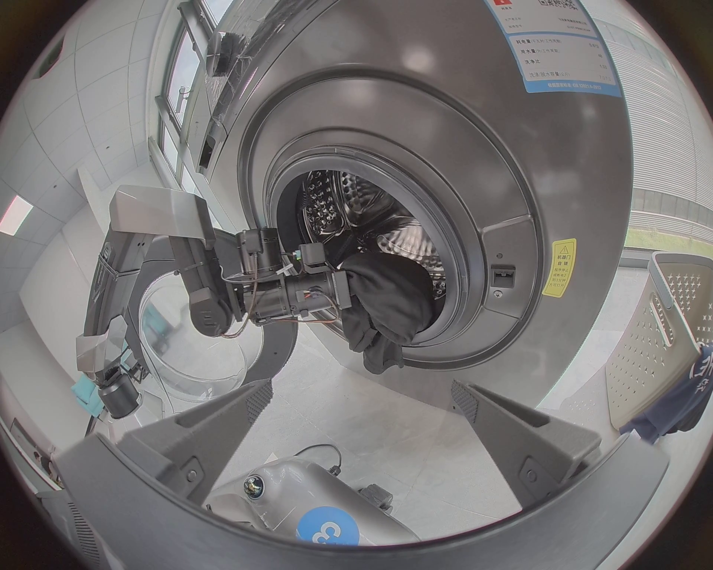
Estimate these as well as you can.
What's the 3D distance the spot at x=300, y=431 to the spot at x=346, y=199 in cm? approx. 77.4 cm
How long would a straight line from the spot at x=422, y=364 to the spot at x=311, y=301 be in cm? approx. 23.1 cm
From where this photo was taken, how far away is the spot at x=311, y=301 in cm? approx. 24.3 cm
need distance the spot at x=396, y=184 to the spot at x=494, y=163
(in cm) approx. 7.5 cm
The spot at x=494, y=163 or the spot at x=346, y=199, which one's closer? the spot at x=494, y=163
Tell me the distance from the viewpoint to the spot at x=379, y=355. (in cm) approx. 28.5 cm
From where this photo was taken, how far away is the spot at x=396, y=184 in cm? approx. 14.5 cm
